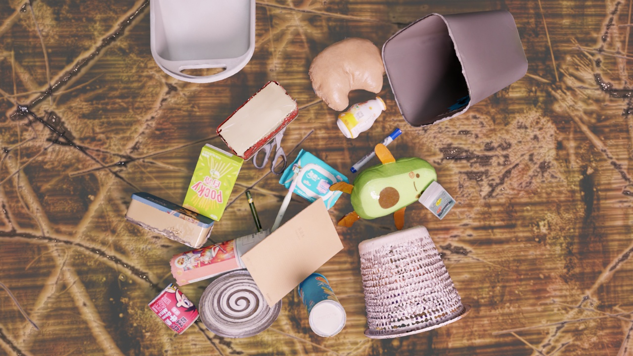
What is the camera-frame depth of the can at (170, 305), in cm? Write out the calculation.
Edges: (160, 293), (191, 324)
True span parallel to the image plane ≈ 9.6 cm
Span in the image = √((191 - 160)² + (324 - 293)²) = 44 px
Focal length ≈ 450 px
Depth = focal length · true span / span in the image = 450 · 9.6 / 44 = 98.2 cm
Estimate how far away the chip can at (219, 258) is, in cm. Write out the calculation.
Edges: (170, 261), (270, 233)
True span parallel to the image plane ≈ 22.1 cm
Span in the image = √((270 - 170)² + (261 - 233)²) = 104 px
Depth = focal length · true span / span in the image = 450 · 22.1 / 104 = 95.6 cm
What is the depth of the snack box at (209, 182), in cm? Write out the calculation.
Edges: (224, 150), (199, 214)
True span parallel to the image plane ≈ 14.3 cm
Span in the image = √((224 - 199)² + (214 - 150)²) = 69 px
Depth = focal length · true span / span in the image = 450 · 14.3 / 69 = 93.3 cm
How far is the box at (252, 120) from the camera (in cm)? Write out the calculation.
Edges: (228, 147), (288, 94)
True span parallel to the image plane ≈ 17.1 cm
Span in the image = √((288 - 228)² + (147 - 94)²) = 80 px
Depth = focal length · true span / span in the image = 450 · 17.1 / 80 = 96.2 cm
